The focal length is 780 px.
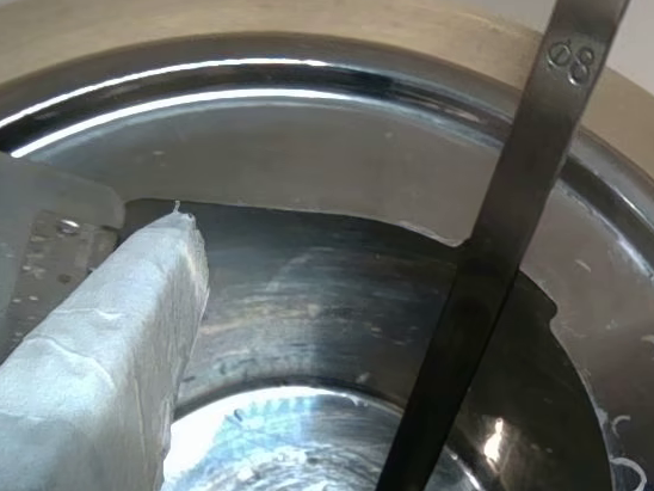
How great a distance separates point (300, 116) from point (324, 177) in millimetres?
21

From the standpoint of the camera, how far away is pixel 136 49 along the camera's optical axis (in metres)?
0.22

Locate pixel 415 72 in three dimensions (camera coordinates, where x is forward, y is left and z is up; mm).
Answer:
(217, -25, 48)

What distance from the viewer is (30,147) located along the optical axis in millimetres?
202

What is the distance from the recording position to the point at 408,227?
19.2 cm

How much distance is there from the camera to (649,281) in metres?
0.19

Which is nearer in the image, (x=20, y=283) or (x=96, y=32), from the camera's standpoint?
(x=20, y=283)

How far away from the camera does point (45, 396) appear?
70 mm

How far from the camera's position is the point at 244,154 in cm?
20.4

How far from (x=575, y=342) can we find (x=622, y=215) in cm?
4.0

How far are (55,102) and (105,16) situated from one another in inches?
1.27

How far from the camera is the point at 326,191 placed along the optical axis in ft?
0.65

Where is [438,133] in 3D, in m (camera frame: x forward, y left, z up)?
(0.209, -0.031, 0.030)

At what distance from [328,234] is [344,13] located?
0.07m

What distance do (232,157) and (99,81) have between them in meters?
0.04

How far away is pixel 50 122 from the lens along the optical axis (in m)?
0.20

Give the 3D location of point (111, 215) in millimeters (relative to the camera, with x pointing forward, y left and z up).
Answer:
(190, 49, 7)

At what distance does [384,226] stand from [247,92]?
0.06 m

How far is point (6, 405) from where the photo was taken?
0.07 m
